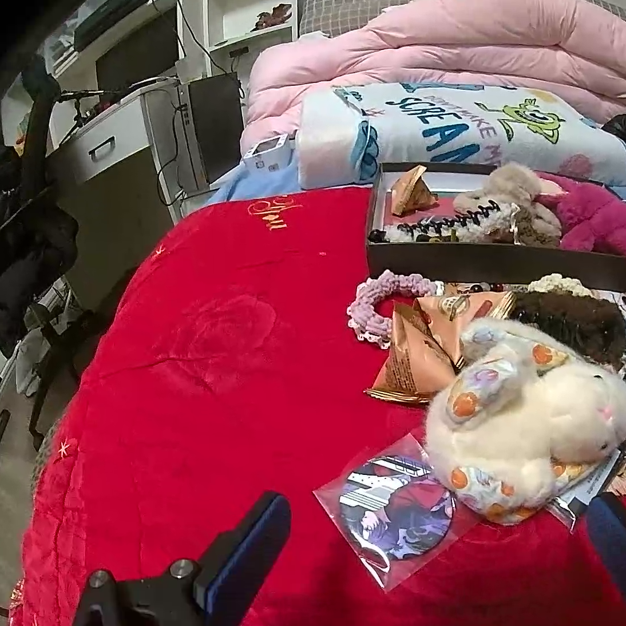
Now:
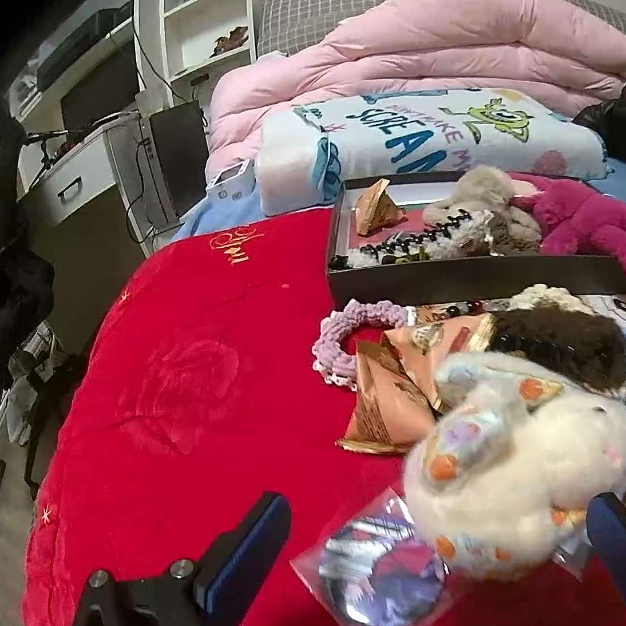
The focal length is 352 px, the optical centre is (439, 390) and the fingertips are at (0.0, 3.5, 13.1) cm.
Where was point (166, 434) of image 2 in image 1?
[200, 375]
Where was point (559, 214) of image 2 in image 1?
[580, 215]
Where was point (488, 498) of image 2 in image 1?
[499, 437]
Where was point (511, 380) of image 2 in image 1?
[526, 344]
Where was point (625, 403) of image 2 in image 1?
[621, 379]
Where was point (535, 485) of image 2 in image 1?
[539, 433]
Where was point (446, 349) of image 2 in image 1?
[471, 316]
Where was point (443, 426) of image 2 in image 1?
[467, 372]
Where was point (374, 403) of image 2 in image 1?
[405, 356]
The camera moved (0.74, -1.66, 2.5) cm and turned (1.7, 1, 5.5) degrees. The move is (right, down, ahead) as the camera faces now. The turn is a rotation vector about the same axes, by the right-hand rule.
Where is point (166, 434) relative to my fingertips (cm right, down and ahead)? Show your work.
Match in image 1: (200, 375)
Lens distortion: too large to triangulate
Depth ≈ 17.8 cm
Right of the camera ≈ -17.9 cm
Down from the camera ≈ 2.9 cm
Offset = (right, down, depth) - fingertips = (-17.9, 2.9, 17.8) - (0.0, 3.5, 13.1) = (-17.9, -0.6, 4.7) cm
Between the fingers? no
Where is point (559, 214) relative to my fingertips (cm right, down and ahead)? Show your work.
Match in image 1: (580, 215)
Lens distortion: too large to triangulate
Depth ≈ 27.4 cm
Right of the camera ≈ 10.8 cm
Down from the camera ≈ -15.8 cm
Offset = (right, down, depth) - fingertips = (10.8, -15.8, 27.4) - (0.0, 3.5, 13.1) = (10.8, -19.3, 14.3) cm
Between the fingers? no
